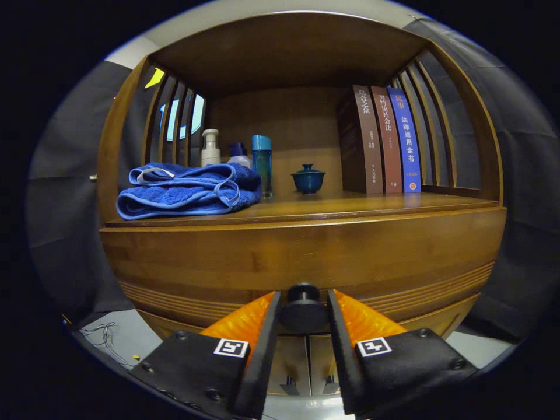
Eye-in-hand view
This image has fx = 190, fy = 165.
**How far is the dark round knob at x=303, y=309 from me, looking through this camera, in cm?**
approximately 11.3 cm

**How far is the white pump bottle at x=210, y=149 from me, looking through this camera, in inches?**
approximately 15.0 in

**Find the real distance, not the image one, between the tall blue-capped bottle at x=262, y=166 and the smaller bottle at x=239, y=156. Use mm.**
approximately 71 mm

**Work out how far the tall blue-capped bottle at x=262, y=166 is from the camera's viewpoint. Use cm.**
approximately 36.7 cm

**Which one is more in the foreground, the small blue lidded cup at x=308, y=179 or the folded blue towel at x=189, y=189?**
the folded blue towel

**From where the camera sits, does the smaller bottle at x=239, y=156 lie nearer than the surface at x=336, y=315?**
no

